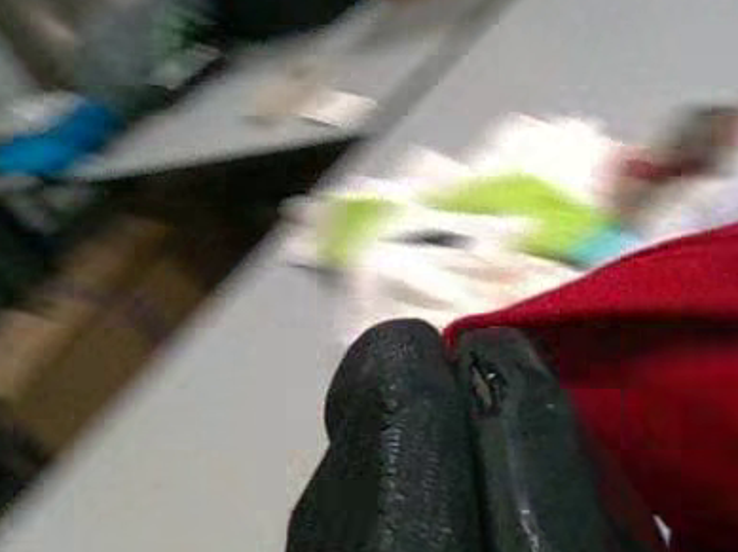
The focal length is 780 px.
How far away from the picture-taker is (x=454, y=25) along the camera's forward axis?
87.5cm

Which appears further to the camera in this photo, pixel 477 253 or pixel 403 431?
pixel 477 253

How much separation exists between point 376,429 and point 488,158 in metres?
0.456

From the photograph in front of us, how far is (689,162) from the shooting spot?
338 millimetres

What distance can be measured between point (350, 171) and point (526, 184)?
11.79 inches

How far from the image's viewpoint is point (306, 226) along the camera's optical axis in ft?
1.914

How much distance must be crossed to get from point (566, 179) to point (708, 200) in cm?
12.3

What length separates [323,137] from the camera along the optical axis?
810 mm

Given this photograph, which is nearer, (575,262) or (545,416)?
(545,416)

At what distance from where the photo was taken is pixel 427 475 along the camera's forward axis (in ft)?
0.207

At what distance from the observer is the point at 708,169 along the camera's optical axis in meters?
0.325

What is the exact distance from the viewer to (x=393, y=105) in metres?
0.787

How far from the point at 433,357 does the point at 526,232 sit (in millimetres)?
300

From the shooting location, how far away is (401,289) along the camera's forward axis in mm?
375

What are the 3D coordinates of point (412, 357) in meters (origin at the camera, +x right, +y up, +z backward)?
(0.005, -0.009, -0.080)

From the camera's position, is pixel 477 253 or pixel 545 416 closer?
pixel 545 416

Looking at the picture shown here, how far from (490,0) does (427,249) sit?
0.575 meters

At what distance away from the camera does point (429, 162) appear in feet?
1.976

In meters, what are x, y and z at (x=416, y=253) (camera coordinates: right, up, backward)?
(0.025, 0.011, -0.396)

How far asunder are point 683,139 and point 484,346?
12.16 inches

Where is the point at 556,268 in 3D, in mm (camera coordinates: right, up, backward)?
(80, 3, -326)
